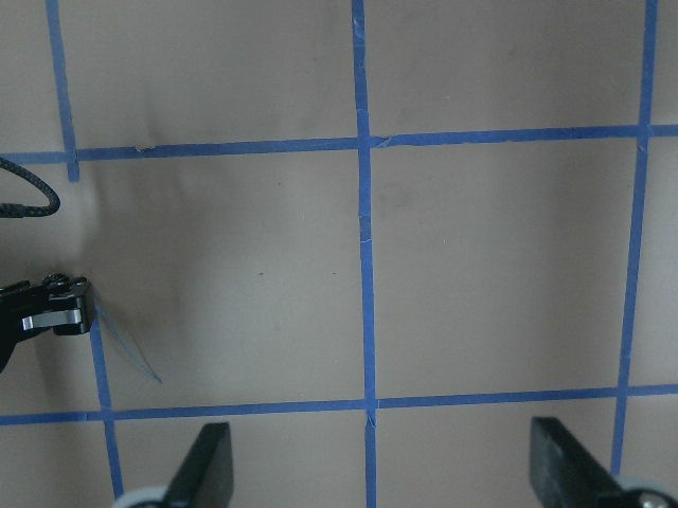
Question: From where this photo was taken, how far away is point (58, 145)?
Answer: 0.412 m

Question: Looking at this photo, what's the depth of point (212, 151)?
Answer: 0.415 m

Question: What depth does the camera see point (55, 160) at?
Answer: 0.414 m

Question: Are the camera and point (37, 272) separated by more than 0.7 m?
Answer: no

